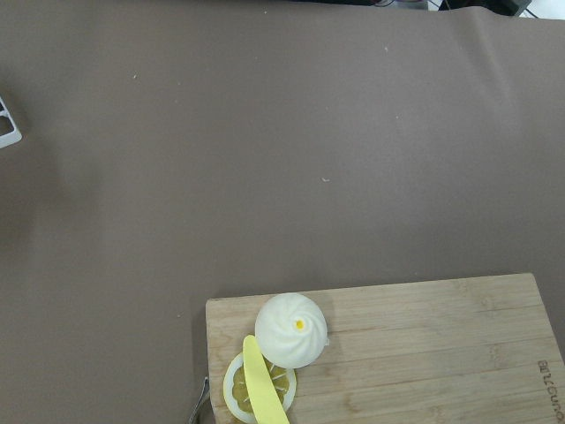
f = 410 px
Along the viewing direction, how far away is the white bun at x=293, y=329?
From the viewpoint of this photo, the white bun at x=293, y=329 is 31.0 cm away.
The surface at x=351, y=368 and the surface at x=551, y=299: which one is nearer to the camera?
In the comparison between the surface at x=351, y=368 and the surface at x=551, y=299, the closer to the camera is the surface at x=351, y=368.
Would you say the surface at x=192, y=374 sits under 40 cm away from the camera?
Yes
Is the separation between the surface at x=169, y=159 and the camera under 93 cm?
Yes
The surface at x=192, y=376 — depth?
The surface at x=192, y=376 lies at roughly 33.5 cm from the camera.
